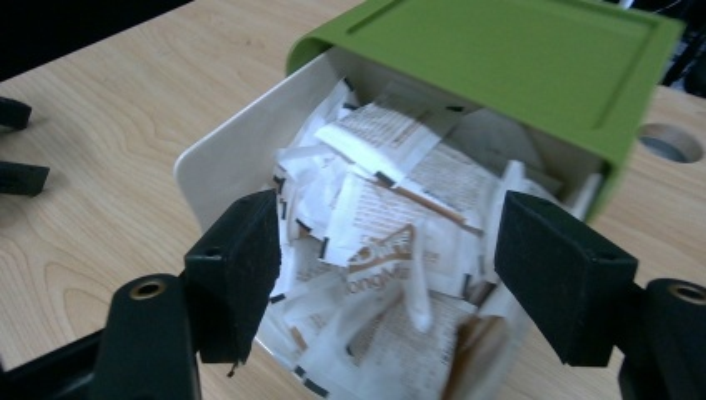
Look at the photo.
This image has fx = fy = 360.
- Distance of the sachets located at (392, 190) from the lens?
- approximately 16.6 centimeters
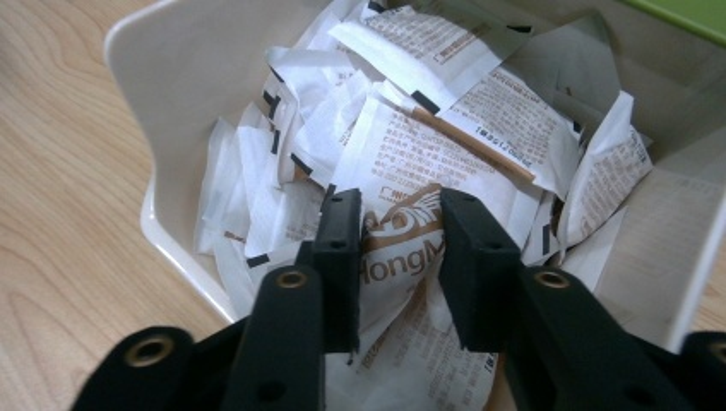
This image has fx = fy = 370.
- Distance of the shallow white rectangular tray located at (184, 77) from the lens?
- approximately 11.3 centimeters
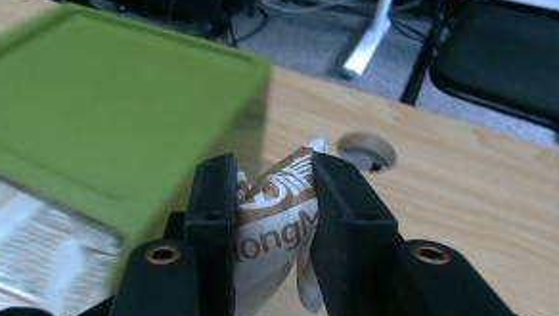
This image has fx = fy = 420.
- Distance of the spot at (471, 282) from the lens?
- approximately 6.7 centimeters
